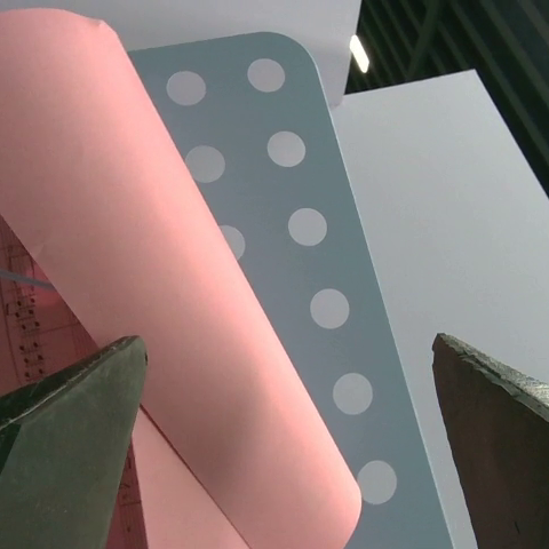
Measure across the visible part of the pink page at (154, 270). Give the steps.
Real span ≈ 5.7 cm
Edges: (83, 323), (217, 225)
Span in the image = √((217 - 83)² + (323 - 225)²) = 166 px
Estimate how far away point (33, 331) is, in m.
0.224
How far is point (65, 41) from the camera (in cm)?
15.2
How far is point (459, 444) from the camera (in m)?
0.122
